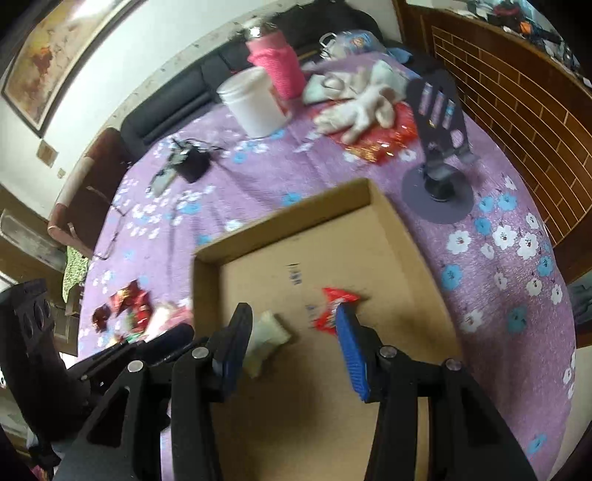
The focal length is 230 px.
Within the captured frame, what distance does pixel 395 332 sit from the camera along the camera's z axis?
0.537ft

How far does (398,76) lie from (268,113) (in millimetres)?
212

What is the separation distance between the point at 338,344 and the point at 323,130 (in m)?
0.27

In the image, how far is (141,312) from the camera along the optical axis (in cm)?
27.1

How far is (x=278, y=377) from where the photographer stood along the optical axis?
182 millimetres

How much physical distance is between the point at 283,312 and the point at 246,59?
4.494 ft

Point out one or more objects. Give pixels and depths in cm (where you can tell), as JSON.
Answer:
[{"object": "white jar", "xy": [255, 101], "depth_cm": 28.6}, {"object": "black phone stand", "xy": [438, 148], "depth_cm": 14.5}, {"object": "pink-sleeved bottle", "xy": [277, 62], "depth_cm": 29.8}, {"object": "red candy packet", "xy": [332, 305]}, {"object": "white snack packet", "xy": [268, 333], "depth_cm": 18.8}, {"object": "shallow cardboard box", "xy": [281, 225], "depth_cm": 22.6}]

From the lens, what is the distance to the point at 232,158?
0.35 m

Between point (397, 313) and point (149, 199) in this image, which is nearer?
point (397, 313)

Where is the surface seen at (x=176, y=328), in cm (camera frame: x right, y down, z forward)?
(-9.6, 6.5, 16.1)

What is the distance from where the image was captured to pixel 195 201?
34.1 cm

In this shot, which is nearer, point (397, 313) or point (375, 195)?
point (397, 313)

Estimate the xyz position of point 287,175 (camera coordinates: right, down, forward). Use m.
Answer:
(-0.008, -0.094, 0.283)

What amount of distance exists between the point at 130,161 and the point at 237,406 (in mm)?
1868

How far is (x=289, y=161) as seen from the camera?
0.963ft

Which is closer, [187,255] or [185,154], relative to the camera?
[187,255]

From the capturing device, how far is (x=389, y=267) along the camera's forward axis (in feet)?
0.62

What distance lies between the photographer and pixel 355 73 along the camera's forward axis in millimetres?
260
